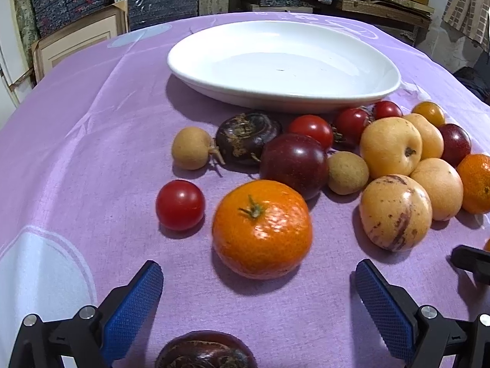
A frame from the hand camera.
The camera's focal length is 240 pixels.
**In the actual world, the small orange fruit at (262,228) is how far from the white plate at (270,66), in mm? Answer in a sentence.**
From the small orange fruit at (262,228) to the white plate at (270,66) it is 224 millimeters.

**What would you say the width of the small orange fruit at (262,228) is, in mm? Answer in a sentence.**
From the image, the width of the small orange fruit at (262,228) is estimated at 42 millimeters.

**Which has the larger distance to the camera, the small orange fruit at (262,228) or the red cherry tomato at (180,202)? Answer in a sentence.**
Of the small orange fruit at (262,228) and the red cherry tomato at (180,202), the one sitting further away is the red cherry tomato.

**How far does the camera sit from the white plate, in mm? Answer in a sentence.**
Along the camera's viewing axis, the white plate is 246 millimeters out.

